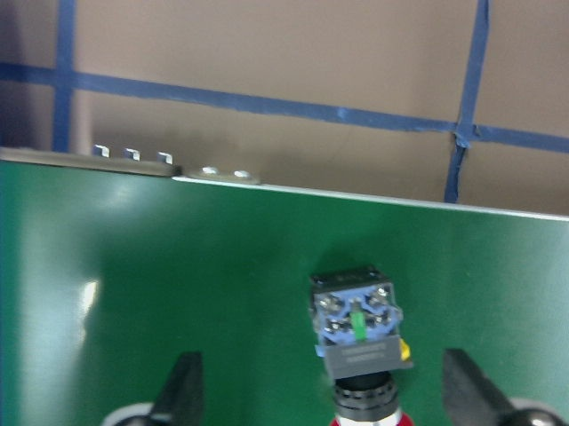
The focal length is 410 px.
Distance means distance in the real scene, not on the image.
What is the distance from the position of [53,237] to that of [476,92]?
25.3cm

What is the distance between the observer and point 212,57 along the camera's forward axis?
0.247 meters

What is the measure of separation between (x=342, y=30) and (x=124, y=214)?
0.550 ft

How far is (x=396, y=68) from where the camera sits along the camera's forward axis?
10.05 inches

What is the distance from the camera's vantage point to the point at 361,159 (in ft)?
0.858

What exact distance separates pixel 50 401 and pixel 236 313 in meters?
0.097

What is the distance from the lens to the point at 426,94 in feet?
0.849

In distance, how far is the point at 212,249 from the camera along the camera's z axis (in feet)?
0.621

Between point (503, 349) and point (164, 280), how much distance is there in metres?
0.170

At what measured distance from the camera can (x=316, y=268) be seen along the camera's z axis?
0.636 feet

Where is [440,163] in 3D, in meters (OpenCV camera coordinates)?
(0.099, -0.033, 0.265)

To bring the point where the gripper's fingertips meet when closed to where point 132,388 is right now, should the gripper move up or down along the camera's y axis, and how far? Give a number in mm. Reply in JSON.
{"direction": "down", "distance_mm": 25}

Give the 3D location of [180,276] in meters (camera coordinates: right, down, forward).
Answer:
(-0.049, 0.029, 0.190)

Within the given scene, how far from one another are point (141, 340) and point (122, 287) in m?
0.027

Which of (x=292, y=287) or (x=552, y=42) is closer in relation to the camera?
(x=292, y=287)

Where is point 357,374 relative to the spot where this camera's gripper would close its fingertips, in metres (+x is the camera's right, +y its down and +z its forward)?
(0.019, 0.015, 0.025)

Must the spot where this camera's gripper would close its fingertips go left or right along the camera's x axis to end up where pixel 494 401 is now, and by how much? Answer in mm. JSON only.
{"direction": "right", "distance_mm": 44}

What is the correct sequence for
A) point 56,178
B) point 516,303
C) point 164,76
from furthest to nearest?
1. point 164,76
2. point 516,303
3. point 56,178

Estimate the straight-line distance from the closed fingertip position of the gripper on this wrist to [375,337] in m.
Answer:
0.036

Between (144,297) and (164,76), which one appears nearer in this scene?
(144,297)

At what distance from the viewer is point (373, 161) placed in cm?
26.2

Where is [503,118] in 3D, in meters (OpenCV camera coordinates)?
(0.139, -0.062, 0.264)

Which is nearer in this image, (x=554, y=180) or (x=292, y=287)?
(x=292, y=287)

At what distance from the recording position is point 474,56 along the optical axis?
0.258m

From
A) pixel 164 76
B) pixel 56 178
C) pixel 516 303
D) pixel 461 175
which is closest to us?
pixel 56 178

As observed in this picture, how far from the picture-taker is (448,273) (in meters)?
0.200

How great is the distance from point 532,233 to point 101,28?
26.0cm
